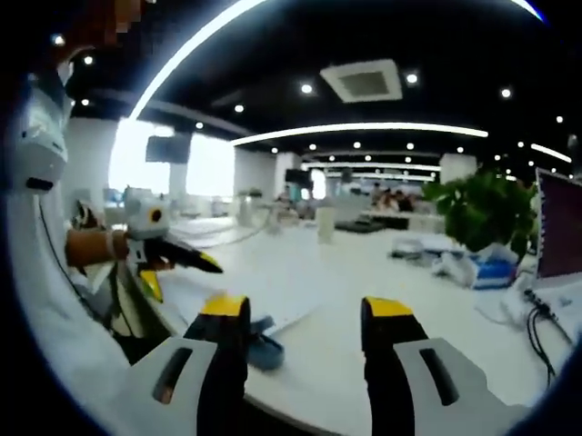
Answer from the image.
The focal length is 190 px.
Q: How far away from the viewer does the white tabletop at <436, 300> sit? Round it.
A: 26 cm
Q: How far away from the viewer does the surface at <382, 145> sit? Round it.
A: 503 cm
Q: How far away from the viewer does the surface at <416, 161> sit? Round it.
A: 480 cm
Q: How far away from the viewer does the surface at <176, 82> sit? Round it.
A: 242 cm
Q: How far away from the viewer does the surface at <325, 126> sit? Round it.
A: 437 cm
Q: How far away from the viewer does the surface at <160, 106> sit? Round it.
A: 289 cm
